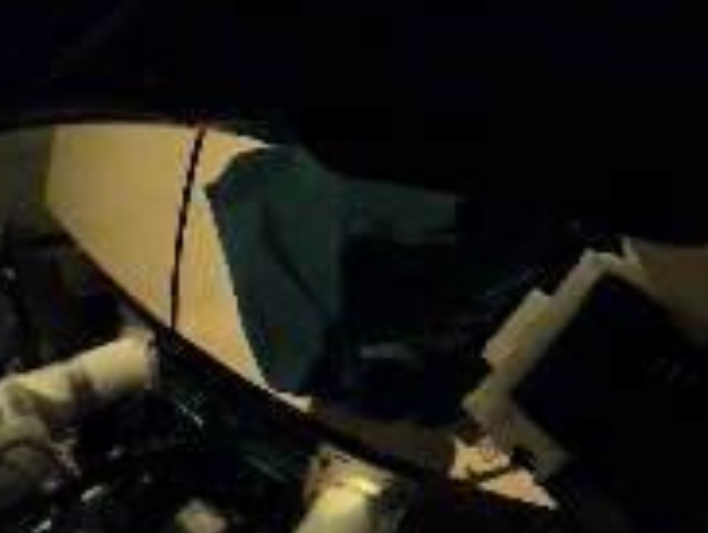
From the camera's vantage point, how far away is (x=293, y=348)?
245 mm

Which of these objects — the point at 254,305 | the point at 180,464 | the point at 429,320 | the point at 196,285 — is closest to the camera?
the point at 429,320

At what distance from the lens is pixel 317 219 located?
22.6cm

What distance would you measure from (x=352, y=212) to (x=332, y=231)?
0.021m

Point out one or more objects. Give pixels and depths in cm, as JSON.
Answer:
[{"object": "teal cloth", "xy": [289, 266], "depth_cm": 24.6}]

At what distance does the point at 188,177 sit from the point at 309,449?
0.373 metres

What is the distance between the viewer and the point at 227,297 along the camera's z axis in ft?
1.039

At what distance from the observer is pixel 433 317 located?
0.650ft

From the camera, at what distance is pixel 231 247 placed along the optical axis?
0.278 m

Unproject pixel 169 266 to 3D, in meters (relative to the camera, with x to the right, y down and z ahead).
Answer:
(-0.241, -0.003, 0.360)

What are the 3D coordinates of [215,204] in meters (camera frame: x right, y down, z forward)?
(-0.144, -0.065, 0.298)

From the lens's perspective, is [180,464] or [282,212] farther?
[180,464]

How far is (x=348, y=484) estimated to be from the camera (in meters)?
0.328

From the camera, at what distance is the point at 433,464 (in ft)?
0.755

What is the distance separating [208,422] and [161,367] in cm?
13.3

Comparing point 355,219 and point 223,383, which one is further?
point 223,383

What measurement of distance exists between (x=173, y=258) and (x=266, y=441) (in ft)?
0.928

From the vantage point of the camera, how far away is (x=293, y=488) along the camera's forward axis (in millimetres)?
388
